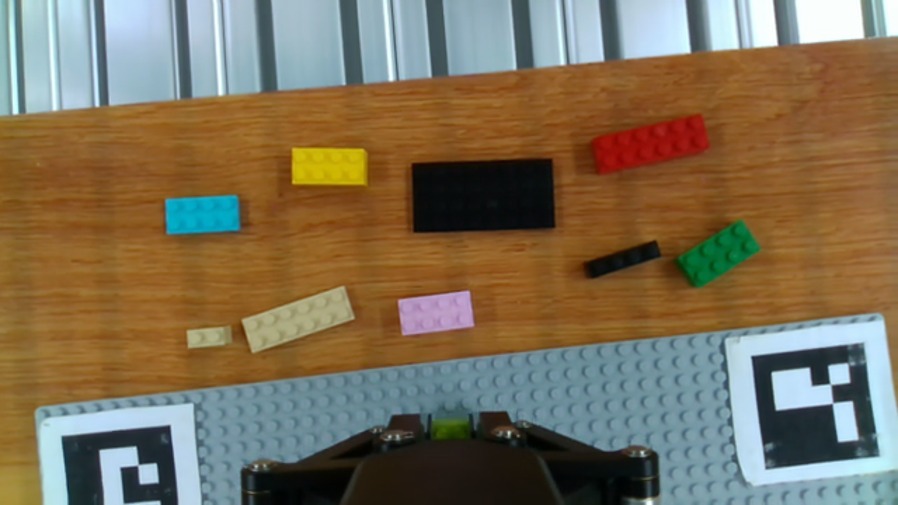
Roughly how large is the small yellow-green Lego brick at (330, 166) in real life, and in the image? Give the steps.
Actual size ~ 3.3 cm
Opposite edges: (292, 166), (366, 167)
Size in the image = sqrt((366 - 292)**2 + (167 - 166)**2) = 74 px
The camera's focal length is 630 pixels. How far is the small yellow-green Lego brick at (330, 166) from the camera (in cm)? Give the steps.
Distance from the camera = focal length * actual size / size in the image = 630 * 3.3 / 74 = 28.1 cm
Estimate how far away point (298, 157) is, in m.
0.283
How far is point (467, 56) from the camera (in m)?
0.296
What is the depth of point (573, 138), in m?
0.291
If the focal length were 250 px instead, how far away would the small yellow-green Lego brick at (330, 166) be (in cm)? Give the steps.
Distance from the camera = focal length * actual size / size in the image = 250 * 3.3 / 74 = 11.1 cm
